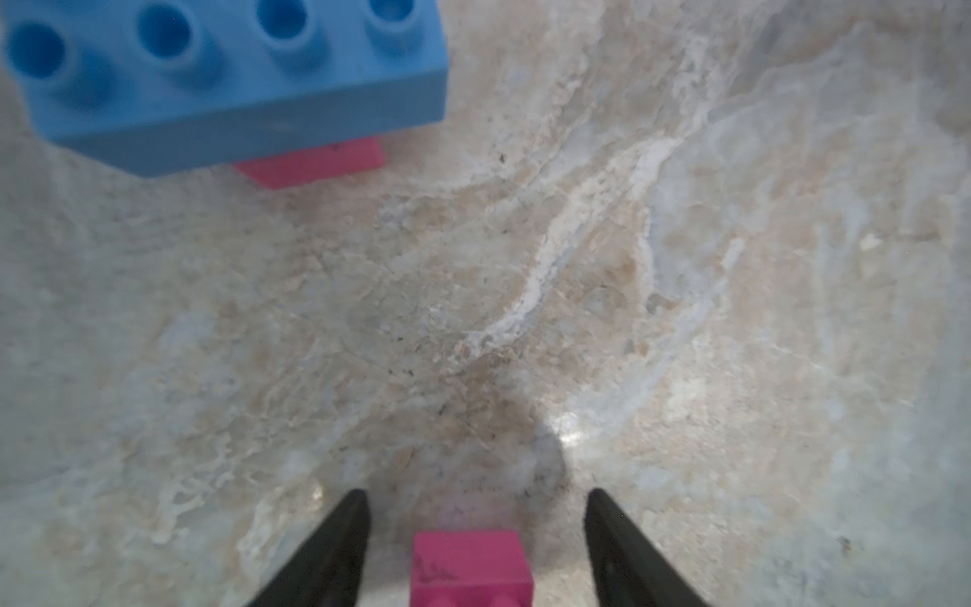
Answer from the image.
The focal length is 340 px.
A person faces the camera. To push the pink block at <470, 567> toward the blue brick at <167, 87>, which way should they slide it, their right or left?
right
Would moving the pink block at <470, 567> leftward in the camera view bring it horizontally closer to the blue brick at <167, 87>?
yes
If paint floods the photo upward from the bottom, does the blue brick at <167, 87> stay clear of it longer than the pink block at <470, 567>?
yes
